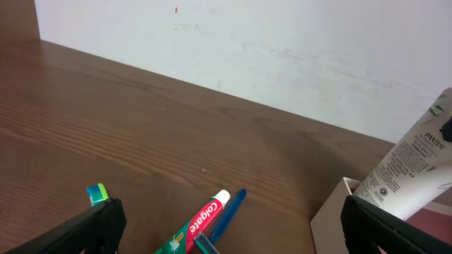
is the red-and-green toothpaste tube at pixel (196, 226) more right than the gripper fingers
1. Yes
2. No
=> 2. No
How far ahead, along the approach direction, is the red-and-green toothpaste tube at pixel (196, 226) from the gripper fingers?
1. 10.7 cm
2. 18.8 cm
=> 1. 10.7 cm
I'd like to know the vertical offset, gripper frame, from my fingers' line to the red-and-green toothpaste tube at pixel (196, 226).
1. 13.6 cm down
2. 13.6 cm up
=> 1. 13.6 cm down
